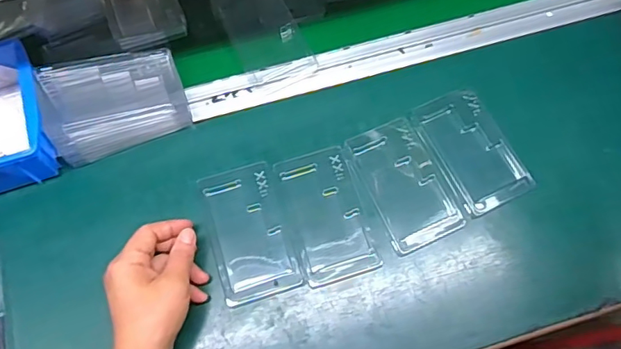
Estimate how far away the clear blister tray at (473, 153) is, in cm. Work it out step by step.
Opposite edges: (438, 97), (505, 202)
Real size ≈ 12.8 cm
Size in pixels = √((505 − 438)² + (202 − 97)²) = 125 px
Focal length ≈ 500 px
Distance = focal length × real size ÷ size in pixels = 500 × 12.8 ÷ 125 = 51.2 cm
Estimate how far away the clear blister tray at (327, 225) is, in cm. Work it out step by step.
Opposite edges: (304, 154), (348, 277)
Real size ≈ 12.8 cm
Size in pixels = √((348 − 304)² + (277 − 154)²) = 131 px
Distance = focal length × real size ÷ size in pixels = 500 × 12.8 ÷ 131 = 48.9 cm
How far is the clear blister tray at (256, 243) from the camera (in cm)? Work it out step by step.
Opposite edges: (230, 169), (266, 297)
Real size ≈ 12.7 cm
Size in pixels = √((266 − 230)² + (297 − 169)²) = 133 px
Distance = focal length × real size ÷ size in pixels = 500 × 12.7 ÷ 133 = 47.7 cm
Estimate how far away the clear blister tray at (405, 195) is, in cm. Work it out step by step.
Opposite edges: (376, 127), (434, 241)
Real size ≈ 12.8 cm
Size in pixels = √((434 − 376)² + (241 − 127)²) = 128 px
Distance = focal length × real size ÷ size in pixels = 500 × 12.8 ÷ 128 = 50.0 cm
